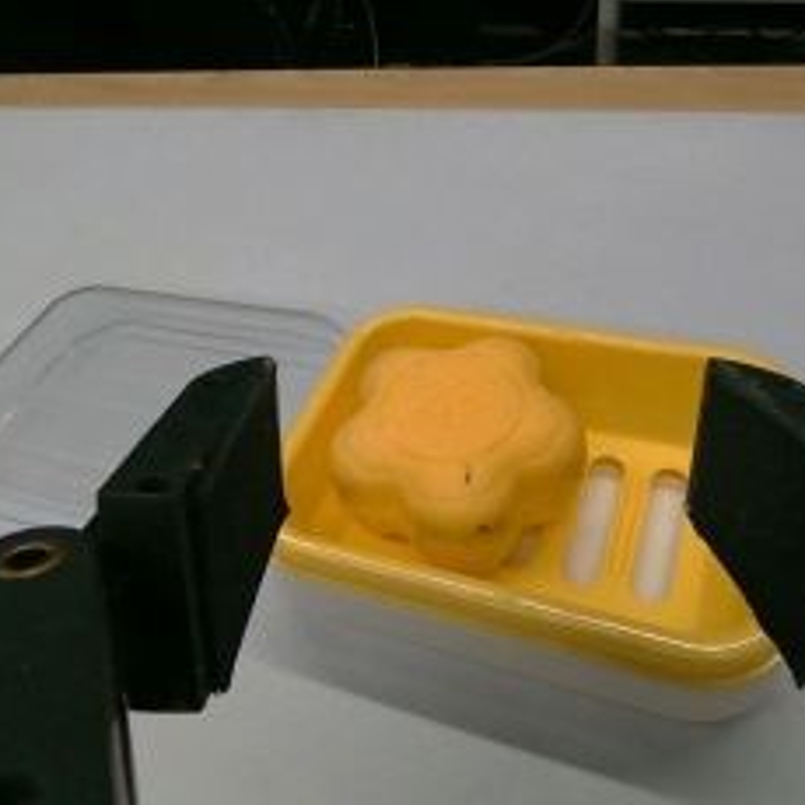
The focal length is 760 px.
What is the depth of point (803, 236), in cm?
28.7
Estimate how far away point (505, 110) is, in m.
0.424
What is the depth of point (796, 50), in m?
1.520
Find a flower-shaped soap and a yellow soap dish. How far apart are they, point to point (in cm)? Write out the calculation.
Flower-shaped soap: pixel (460, 446), depth ≈ 18.1 cm
Yellow soap dish: pixel (558, 624), depth ≈ 15.8 cm
Offset across the image ≈ 4.0 cm
Depth offset = 18.1 − 15.8 = 2.3 cm
Distance = √(offset across the image² + depth offset²) = √(4.0² + 2.3²) = 4.6 cm
